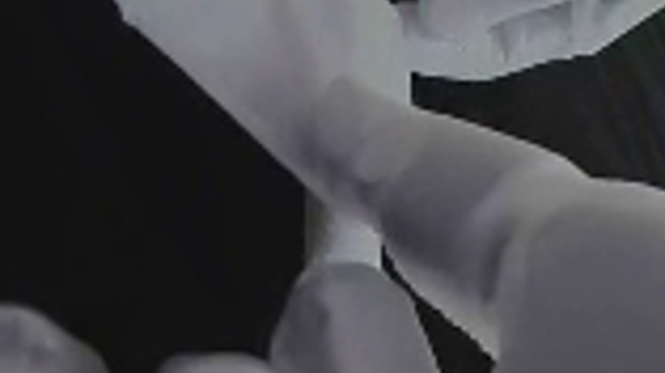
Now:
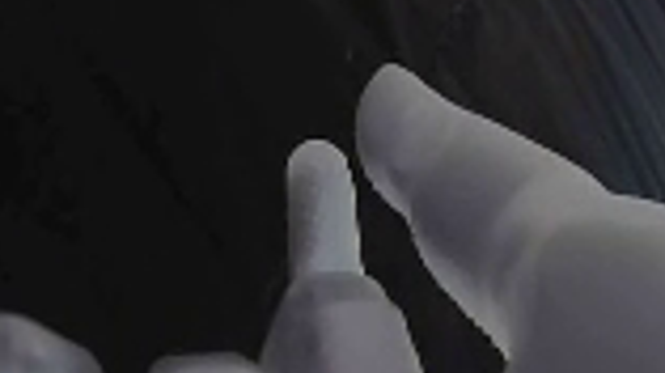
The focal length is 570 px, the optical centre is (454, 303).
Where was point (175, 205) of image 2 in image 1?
[169, 231]
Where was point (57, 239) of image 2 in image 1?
[40, 259]
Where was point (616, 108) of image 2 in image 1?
[655, 152]
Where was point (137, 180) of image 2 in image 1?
[130, 202]
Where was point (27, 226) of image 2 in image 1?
[10, 243]
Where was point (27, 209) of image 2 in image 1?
[11, 225]
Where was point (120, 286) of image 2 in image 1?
[103, 313]
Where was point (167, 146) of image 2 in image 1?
[165, 167]
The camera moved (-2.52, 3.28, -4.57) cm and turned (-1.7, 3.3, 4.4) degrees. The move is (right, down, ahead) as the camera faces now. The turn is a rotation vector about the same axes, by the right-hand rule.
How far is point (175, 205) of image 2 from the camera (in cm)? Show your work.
Match in image 1: (169, 231)
Lens distortion: too large to triangulate
Estimated depth ≈ 54.6 cm
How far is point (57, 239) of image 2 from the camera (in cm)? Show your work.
Match in image 1: (40, 259)
Lens distortion: too large to triangulate
Estimated depth ≈ 44.2 cm
